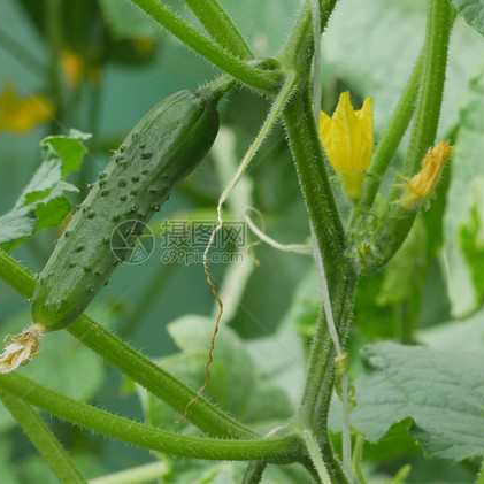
1. Is the green cucumber @ column 124, row 200 out past 0.3 m from the camera?
Yes
2. Identify whichever of pixel column 17, row 228 and pixel column 245, row 71 lies farther from the camera.
pixel column 17, row 228
3. Along the viewing direction, how far away is pixel column 371, row 360, in metres? Leave out the unit.
0.52
4. How distant is the green cucumber @ column 124, row 200 from pixel column 424, row 408, in metres? Leave out the unit.
0.17
5. More than 1 m between the camera and pixel column 424, row 408?
No
6. What's the distance between pixel column 17, row 228 and pixel column 371, row 360, in metres? Leave out the unit.
0.17
